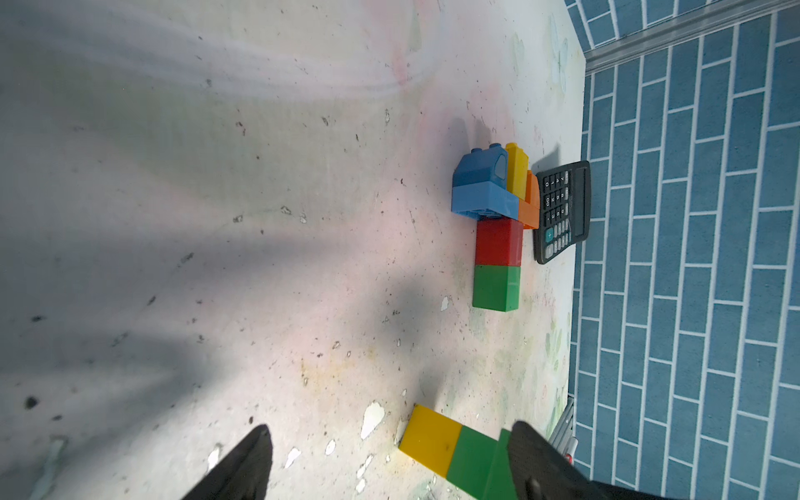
Suppose a hand presses on the camera-view left side of the calculator and shoves it sideways; will the calculator go toward the gripper or away from the gripper? Away from the gripper
Scanning sideways across the image, starting from which edge, left or right, would the calculator turn up later? Left
If you slide a card upward over the picture from the bottom, which of the small green brick at (496,287) or the yellow brick at (431,434) disappears later? The small green brick
